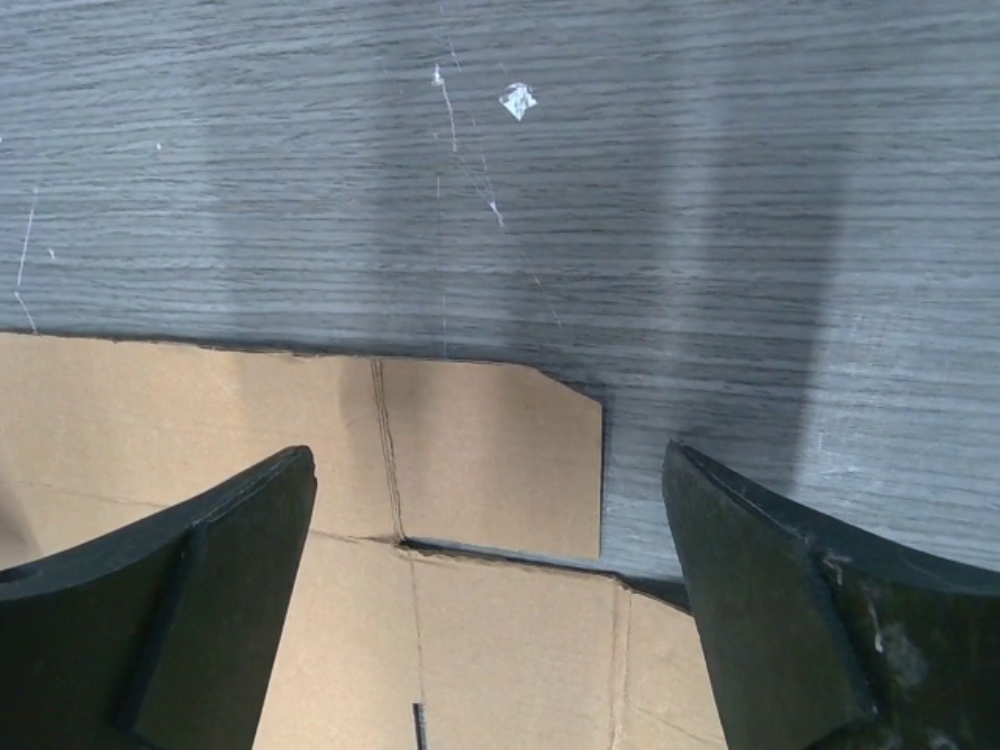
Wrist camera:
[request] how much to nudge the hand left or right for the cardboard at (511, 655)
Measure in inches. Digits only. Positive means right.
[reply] +0.3
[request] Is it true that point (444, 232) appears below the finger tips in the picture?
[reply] no
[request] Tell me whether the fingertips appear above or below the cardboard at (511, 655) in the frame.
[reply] above
